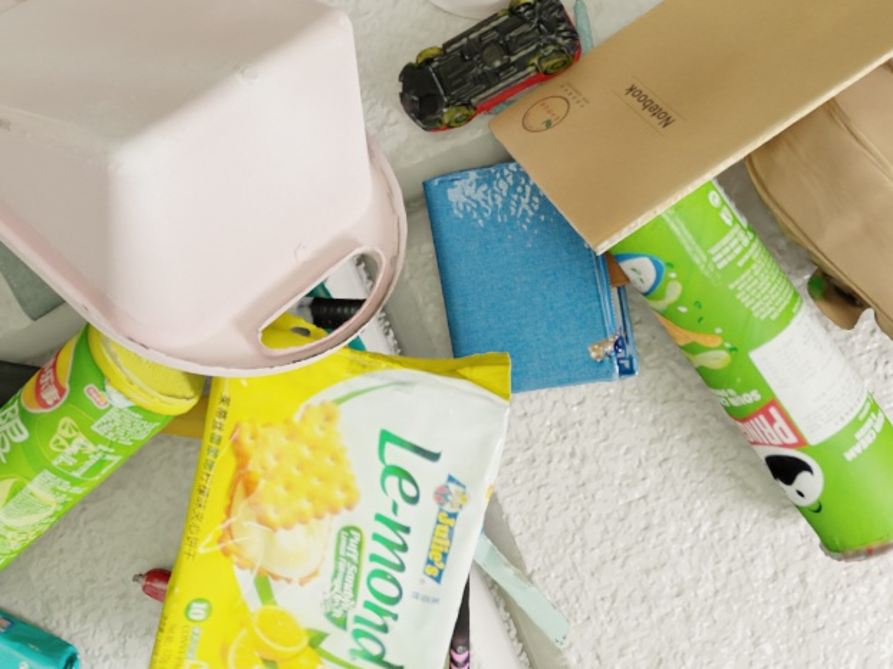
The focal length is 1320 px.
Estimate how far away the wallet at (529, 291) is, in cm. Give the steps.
Endpoints: (510, 161), (551, 388)
True size ~ 13.2 cm
Size in pixels = sqrt((551 - 510)**2 + (388 - 161)**2) = 231 px
Depth = focal length * true size / size in pixels = 1320 * 13.2 / 231 = 75.4 cm
